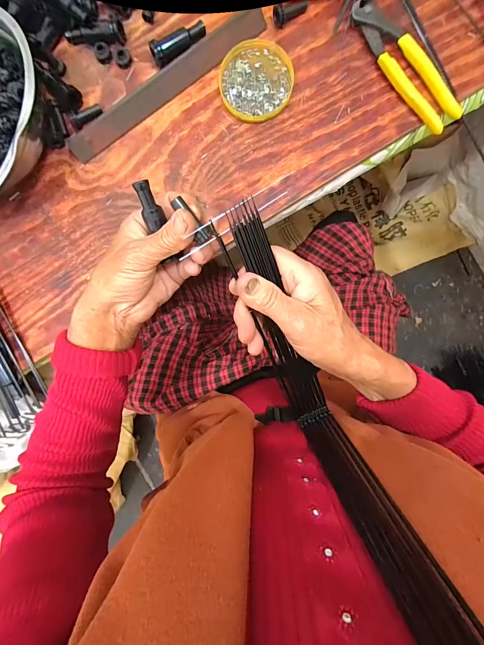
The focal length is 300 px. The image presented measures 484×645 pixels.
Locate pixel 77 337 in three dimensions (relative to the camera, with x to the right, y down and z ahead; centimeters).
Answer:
(-14.5, 1.3, 26.6)

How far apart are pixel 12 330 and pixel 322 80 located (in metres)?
0.481

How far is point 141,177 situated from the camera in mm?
365

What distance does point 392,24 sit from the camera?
0.339 meters

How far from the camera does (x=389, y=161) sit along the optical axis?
2.763ft

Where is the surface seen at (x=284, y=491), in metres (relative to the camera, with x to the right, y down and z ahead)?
(0.029, 0.118, 0.210)

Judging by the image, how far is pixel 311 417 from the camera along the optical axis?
32.4cm

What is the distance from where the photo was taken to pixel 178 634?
0.396 ft

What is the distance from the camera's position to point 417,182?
3.286ft

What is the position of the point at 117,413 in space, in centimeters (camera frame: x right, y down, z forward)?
(-13.1, 9.6, 31.7)

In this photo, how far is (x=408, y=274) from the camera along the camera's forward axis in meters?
1.066

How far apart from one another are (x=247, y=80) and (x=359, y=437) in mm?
401

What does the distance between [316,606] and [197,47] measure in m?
0.505

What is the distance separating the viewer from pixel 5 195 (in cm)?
36.6

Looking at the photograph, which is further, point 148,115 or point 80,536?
point 148,115

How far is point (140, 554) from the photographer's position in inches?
5.97

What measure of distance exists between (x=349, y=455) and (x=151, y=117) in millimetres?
418

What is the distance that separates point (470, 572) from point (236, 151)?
40.0 centimetres

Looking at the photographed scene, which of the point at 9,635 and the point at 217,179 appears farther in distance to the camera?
the point at 217,179

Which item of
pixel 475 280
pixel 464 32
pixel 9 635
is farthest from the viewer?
pixel 475 280

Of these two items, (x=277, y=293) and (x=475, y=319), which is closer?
(x=277, y=293)

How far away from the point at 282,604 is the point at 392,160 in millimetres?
993

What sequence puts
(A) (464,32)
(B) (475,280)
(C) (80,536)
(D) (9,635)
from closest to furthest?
1. (D) (9,635)
2. (C) (80,536)
3. (A) (464,32)
4. (B) (475,280)
